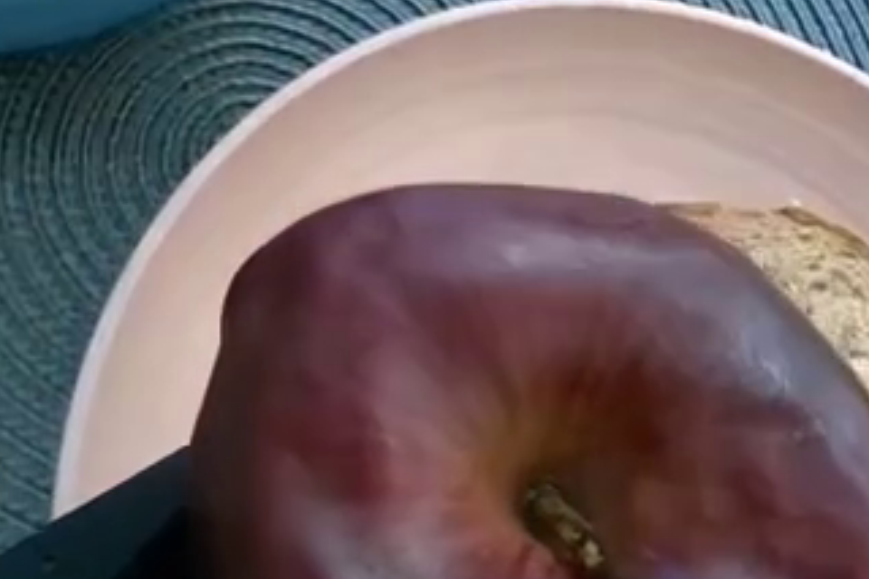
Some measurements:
How far apart are the fingertips and the pink plate @ (381, 110)? In meters, please. Number only.
0.086
Find the depth of the red apple @ (560, 515). In meters, please. Number only.
0.069
